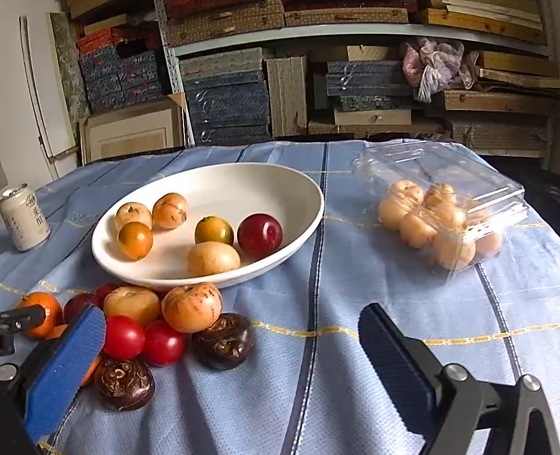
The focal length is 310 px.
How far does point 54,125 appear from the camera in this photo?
125.5cm

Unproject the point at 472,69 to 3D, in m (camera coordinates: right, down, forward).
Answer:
(0.843, -0.642, 1.001)

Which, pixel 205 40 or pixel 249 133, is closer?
pixel 205 40

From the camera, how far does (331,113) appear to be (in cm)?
137.8

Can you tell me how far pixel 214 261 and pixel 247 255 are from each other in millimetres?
56

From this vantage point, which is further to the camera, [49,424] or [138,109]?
[138,109]

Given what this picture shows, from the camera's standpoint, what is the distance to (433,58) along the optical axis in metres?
1.04

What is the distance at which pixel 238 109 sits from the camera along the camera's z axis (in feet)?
4.45

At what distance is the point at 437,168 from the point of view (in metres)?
0.35

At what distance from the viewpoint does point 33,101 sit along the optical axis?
1095 mm

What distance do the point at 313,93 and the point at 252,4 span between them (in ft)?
1.67

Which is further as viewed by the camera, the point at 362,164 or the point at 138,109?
the point at 138,109

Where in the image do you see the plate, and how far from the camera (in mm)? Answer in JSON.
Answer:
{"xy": [286, 252], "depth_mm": 251}

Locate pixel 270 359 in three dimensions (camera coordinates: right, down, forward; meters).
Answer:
(-0.004, 0.090, 0.200)

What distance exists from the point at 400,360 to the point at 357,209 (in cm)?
29.6

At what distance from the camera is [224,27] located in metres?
1.12

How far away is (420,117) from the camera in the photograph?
122.6cm

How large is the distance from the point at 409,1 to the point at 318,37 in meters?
0.48
